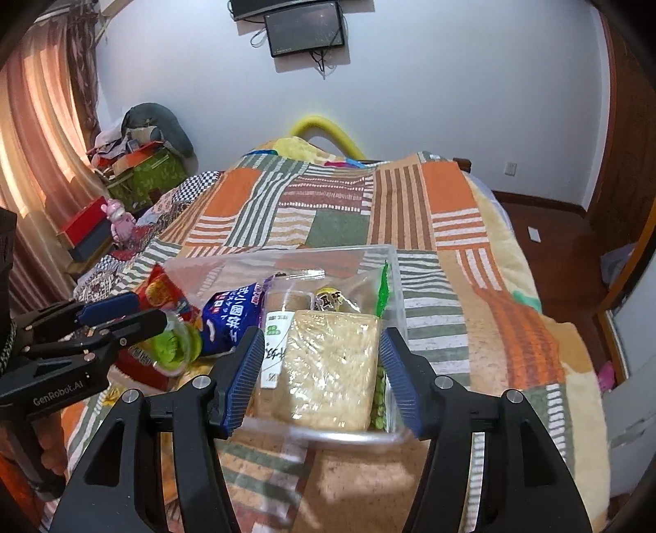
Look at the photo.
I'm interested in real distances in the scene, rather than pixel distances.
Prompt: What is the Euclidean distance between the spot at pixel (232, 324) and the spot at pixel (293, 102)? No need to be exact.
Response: 56 inches

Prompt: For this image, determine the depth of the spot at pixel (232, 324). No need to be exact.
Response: 8 inches

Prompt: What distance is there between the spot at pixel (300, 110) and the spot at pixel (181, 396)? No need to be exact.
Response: 60 inches

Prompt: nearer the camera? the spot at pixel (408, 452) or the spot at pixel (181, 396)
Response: The spot at pixel (181, 396)

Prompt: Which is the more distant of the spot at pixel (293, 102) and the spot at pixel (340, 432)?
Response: The spot at pixel (293, 102)

